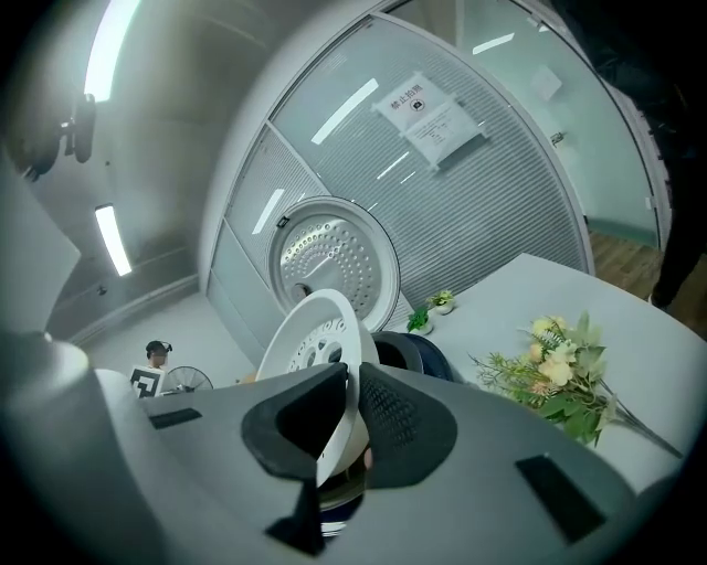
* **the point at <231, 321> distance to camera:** 97 inches
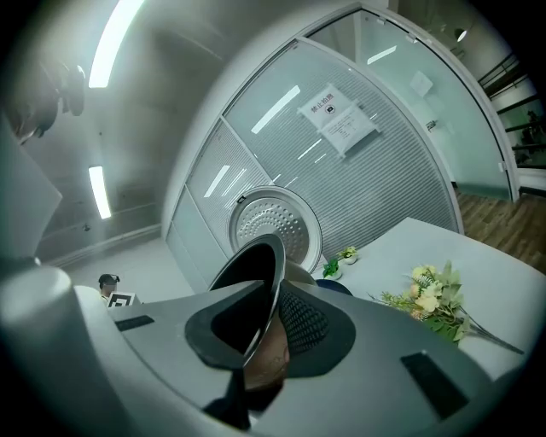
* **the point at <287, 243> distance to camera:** 12 inches
